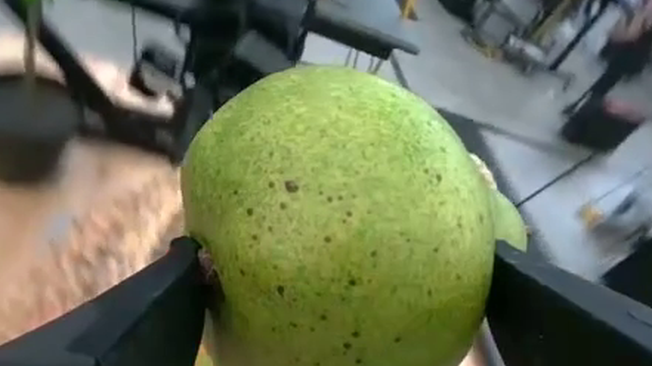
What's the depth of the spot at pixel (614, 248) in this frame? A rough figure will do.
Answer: I'd estimate 2.8 metres.
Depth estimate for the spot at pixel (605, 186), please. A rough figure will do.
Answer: I'd estimate 3.4 metres.
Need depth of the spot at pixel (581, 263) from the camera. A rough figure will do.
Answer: About 2.6 metres.
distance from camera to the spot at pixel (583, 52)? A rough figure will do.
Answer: It's roughly 4.2 metres from the lens.
